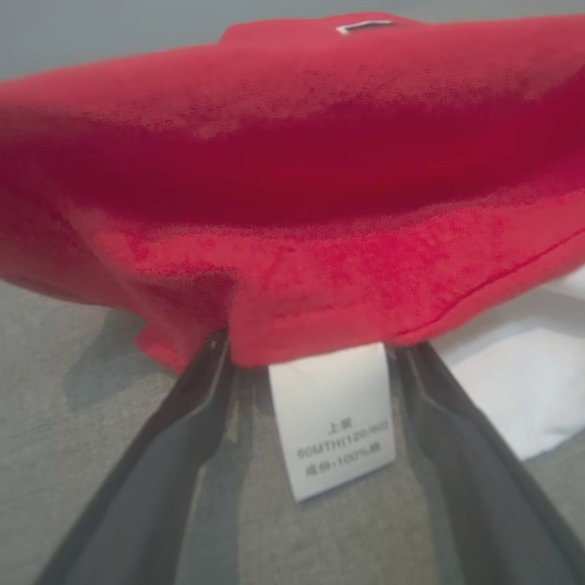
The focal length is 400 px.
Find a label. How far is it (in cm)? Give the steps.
Position in the image: (334, 419)
Endpoints: (279, 435), (392, 410)
Span in the image = √((392 - 279)² + (435 - 410)²) = 116 px
True span ≈ 2.5 cm
Depth = focal length × true span / span in the image = 400 × 2.5 / 116 = 8.6 cm
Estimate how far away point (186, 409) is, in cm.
7.5
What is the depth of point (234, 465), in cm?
9.9
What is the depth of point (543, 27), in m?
0.09
